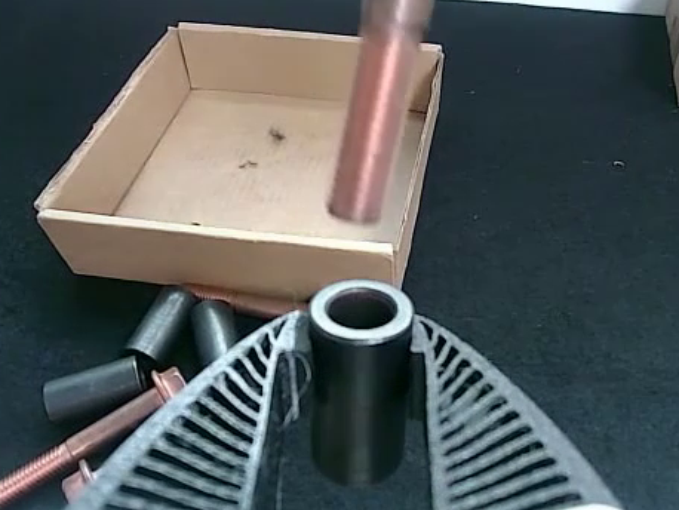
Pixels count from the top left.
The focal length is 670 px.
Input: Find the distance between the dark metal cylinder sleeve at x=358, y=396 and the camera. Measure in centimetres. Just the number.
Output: 12.2
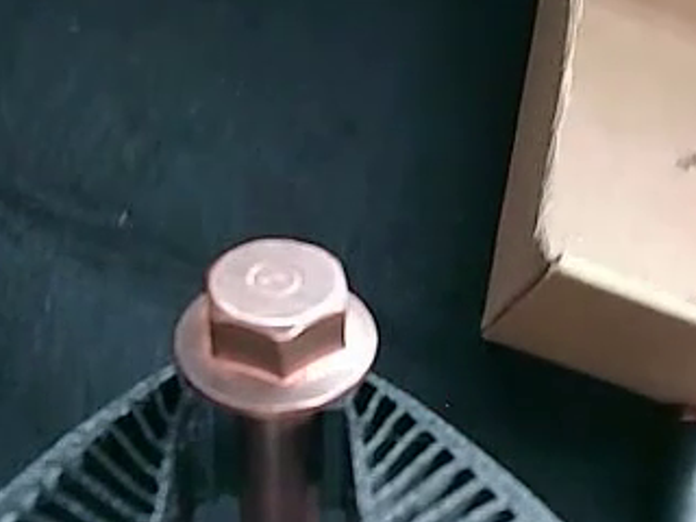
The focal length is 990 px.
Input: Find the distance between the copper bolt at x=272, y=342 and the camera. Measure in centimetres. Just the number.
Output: 10.9
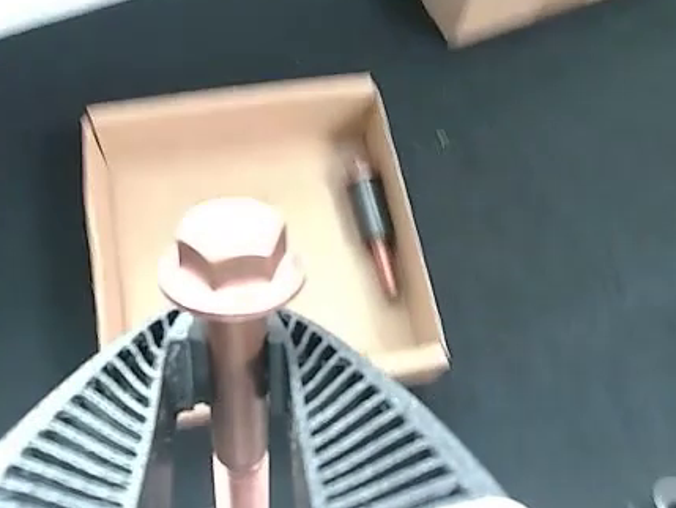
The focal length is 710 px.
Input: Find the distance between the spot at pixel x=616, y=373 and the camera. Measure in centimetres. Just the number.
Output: 42.6
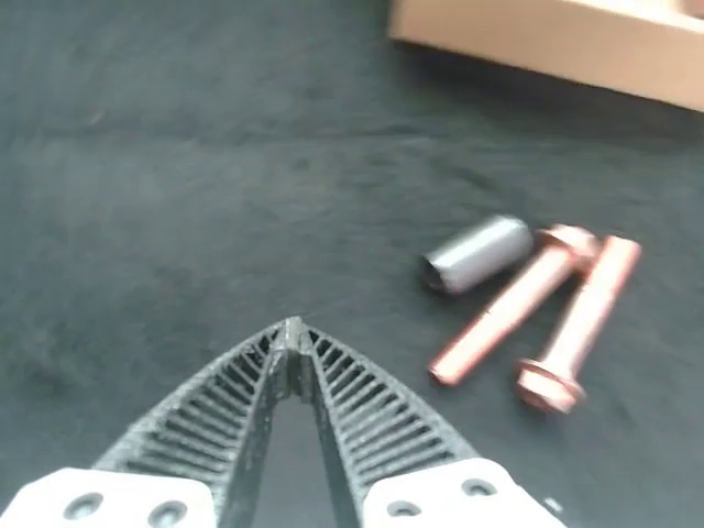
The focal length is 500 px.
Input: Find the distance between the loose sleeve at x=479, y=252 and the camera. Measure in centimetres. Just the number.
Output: 20.2
